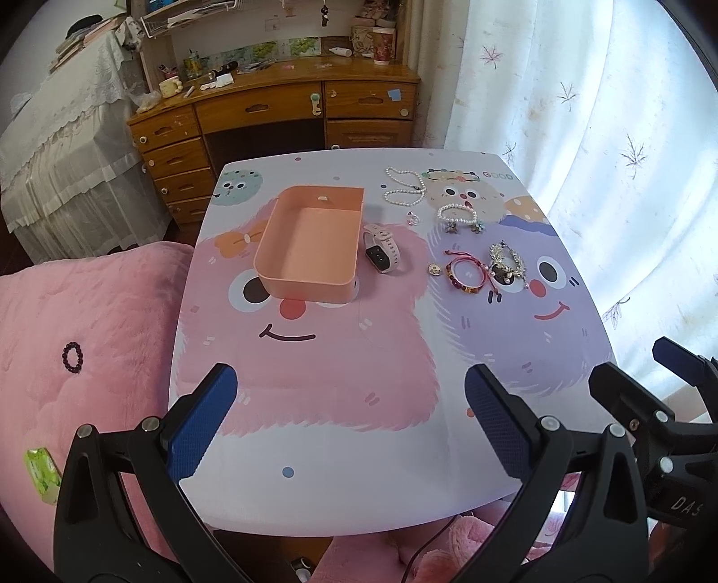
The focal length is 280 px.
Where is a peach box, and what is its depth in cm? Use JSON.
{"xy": [305, 258], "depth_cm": 39.0}
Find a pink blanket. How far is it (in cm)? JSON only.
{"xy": [130, 347], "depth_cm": 44.6}
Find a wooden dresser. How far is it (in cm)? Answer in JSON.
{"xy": [315, 102], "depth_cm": 83.5}
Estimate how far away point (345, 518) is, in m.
0.210
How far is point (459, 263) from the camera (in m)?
0.391
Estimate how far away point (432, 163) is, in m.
0.540
